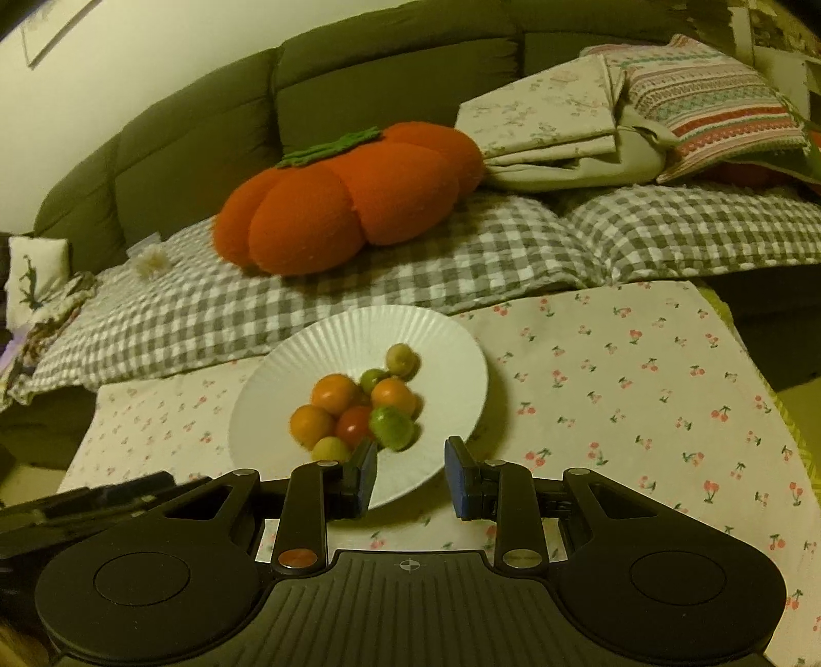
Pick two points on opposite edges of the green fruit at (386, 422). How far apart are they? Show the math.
Physical size: about 3.6 cm
Edge pixels: (373, 409), (409, 446)
Apparent size = sqrt((409 - 373)^2 + (446 - 409)^2) = 52 px
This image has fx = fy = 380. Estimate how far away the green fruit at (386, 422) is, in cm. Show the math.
Depth = focal length * physical size / apparent size = 380 * 3.6 / 52 = 26.3 cm
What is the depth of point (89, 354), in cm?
46.3
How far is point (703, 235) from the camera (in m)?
0.34
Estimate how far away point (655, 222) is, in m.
0.36
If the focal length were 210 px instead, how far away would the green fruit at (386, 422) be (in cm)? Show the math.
Depth = focal length * physical size / apparent size = 210 * 3.6 / 52 = 14.5 cm
